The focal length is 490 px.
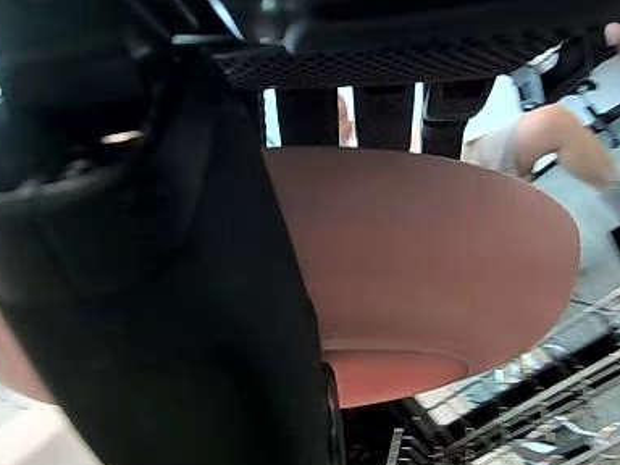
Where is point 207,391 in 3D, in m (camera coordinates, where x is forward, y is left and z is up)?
(0.063, 0.013, -0.020)

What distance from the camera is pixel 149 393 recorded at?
0.207 feet

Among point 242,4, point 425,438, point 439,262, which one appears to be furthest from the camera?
point 425,438

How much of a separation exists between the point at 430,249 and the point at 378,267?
0.035 ft

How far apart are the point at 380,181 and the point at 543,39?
38 mm

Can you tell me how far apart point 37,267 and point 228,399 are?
2.7 centimetres

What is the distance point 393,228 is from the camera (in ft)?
0.297

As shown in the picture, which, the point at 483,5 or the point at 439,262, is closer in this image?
the point at 483,5

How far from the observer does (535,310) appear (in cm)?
10.3

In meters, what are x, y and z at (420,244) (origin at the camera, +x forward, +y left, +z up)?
(0.092, -0.021, -0.002)

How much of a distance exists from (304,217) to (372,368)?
0.138 ft

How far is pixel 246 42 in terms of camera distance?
0.202ft

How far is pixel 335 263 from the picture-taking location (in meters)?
0.090

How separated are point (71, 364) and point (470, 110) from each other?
89 mm

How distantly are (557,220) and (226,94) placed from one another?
74mm

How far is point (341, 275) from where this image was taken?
3.58 inches

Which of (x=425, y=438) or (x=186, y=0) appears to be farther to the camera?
(x=425, y=438)

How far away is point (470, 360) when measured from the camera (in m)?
0.106

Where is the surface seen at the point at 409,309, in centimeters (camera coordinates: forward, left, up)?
(9.5, -1.9, -1.5)

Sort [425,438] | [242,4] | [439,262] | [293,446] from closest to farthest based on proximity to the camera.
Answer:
[242,4] < [293,446] < [439,262] < [425,438]

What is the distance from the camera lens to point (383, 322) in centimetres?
9.5

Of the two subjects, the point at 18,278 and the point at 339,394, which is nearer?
the point at 18,278

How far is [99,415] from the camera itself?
2.61 inches
